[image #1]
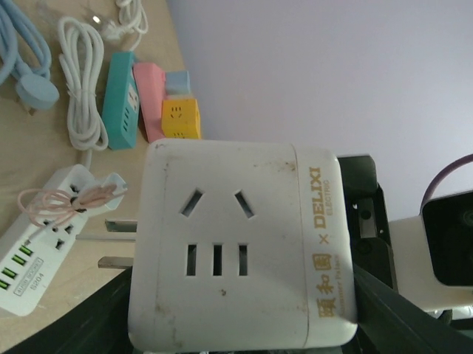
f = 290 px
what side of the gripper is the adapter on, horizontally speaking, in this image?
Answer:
Left.
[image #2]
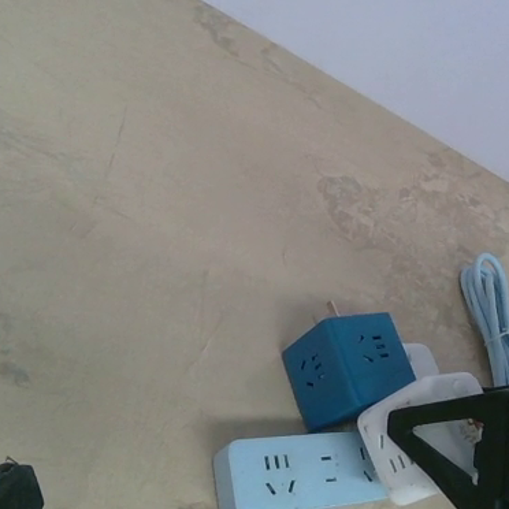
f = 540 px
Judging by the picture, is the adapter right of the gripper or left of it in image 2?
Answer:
Right.
